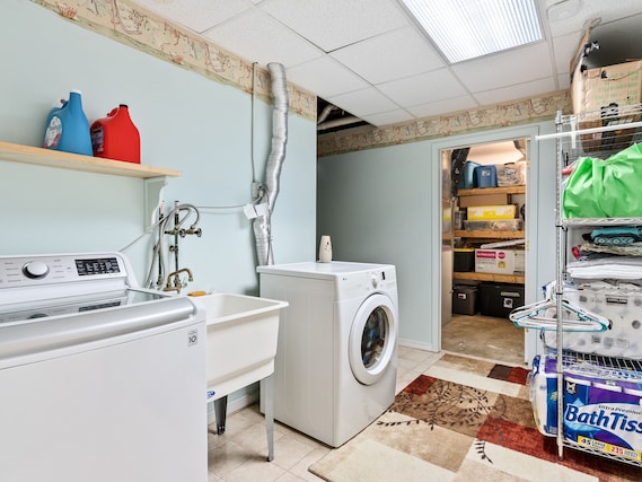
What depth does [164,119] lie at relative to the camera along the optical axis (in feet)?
6.65

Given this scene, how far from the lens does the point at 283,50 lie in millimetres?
2274

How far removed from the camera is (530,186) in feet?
9.81

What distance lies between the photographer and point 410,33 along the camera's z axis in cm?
204

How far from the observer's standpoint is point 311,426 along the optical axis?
82.1 inches

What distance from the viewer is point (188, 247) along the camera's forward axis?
2154 millimetres

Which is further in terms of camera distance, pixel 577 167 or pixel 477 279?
pixel 477 279

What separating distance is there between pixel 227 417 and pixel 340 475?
913 millimetres

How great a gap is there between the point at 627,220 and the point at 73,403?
7.51 feet

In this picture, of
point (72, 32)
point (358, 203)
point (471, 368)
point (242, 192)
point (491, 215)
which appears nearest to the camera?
point (72, 32)

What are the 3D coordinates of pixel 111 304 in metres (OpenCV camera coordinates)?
(-0.76, 0.23, 1.31)

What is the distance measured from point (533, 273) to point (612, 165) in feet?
4.96

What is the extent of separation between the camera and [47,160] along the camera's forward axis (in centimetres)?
148

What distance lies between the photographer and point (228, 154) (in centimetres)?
238

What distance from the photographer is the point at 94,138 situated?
5.32 ft

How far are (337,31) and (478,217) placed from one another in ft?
12.0

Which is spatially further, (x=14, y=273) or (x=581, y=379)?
(x=581, y=379)

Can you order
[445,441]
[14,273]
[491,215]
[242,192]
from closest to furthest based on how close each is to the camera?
[14,273]
[445,441]
[242,192]
[491,215]

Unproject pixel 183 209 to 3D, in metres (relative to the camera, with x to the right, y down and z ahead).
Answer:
(-0.76, -0.18, 2.01)

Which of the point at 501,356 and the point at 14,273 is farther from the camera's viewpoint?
the point at 501,356

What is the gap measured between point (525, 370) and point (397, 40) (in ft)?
9.22

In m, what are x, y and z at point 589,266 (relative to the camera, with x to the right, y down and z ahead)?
(1.44, 0.14, 1.87)

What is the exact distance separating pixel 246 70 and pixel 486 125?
2.14 m
